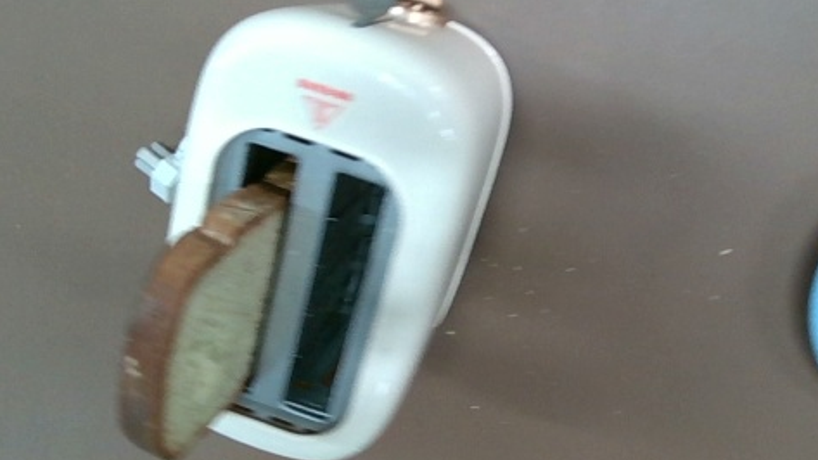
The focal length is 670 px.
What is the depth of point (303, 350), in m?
0.335
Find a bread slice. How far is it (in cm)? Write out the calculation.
Location: (199, 324)
Endpoints: (162, 456), (227, 196)
Span in the image = sqrt((227 - 162)^2 + (456 - 196)^2) = 268 px
Real span: about 10.8 cm
Depth = focal length * real span / span in the image = 670 * 10.8 / 268 = 27.0 cm
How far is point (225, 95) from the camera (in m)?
0.288
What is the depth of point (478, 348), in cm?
49.7
